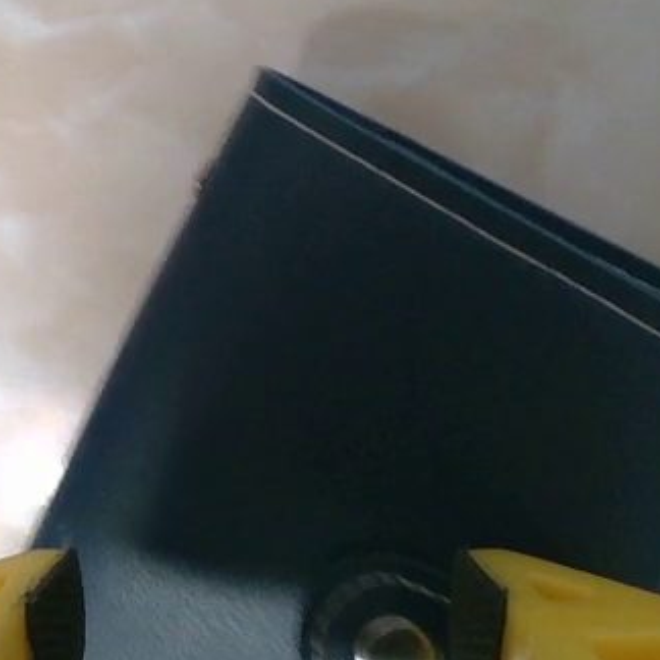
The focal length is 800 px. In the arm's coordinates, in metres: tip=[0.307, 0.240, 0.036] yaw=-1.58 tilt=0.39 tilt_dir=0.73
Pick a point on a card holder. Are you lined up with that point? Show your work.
Card holder: pixel (383, 369)
Going straight down, the gripper lands at: (287, 553)
Gap right in the picture ≈ 0.012 m
Gap up in the picture ≈ 0.025 m
Picture right, in the arm's axes = (cos(yaw), sin(yaw)) = (cos(-1.58), sin(-1.58)) = (-0.009, -1.000)
Picture up, in the arm's axes = (-sin(yaw), cos(yaw)) = (1.000, -0.009)
Move = gap right × picture right + gap up × picture up = 0.012 × (-0.009, -1.000) + 0.025 × (1.000, -0.009) = (0.025, -0.012) m
New position = tip + move = (0.307, 0.240) + (0.025, -0.012) = (0.332, 0.228) m
Length of the move = √(0.025² + (-0.012)²) = 0.028 m
Lined up (within 0.02 m)? 0.028 ≥ 0.02, so no
